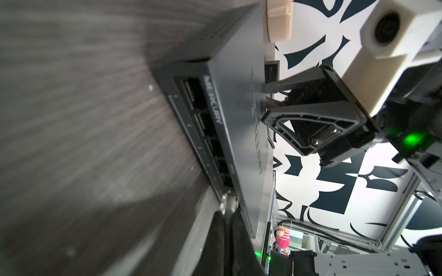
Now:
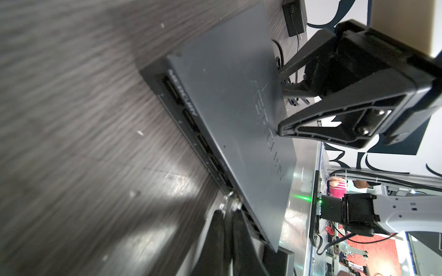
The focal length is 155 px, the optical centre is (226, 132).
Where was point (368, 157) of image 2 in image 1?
[309, 211]
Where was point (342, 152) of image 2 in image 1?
[290, 203]
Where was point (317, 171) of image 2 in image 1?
[268, 222]
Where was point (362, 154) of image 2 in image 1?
[305, 207]
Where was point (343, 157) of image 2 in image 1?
[290, 208]
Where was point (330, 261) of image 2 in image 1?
out of view
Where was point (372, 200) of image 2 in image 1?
[313, 257]
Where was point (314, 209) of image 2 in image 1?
[264, 267]
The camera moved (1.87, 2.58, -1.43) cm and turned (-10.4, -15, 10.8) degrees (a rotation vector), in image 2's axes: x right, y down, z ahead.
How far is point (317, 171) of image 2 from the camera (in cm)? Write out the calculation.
In image 1: (268, 222)
Lens distortion: small, but non-square pixels can throw off triangulation
Depth by eye ≈ 50.9 cm
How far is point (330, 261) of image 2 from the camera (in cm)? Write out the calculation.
In image 1: out of view, so can't triangulate
Depth by eye ≈ 73.7 cm
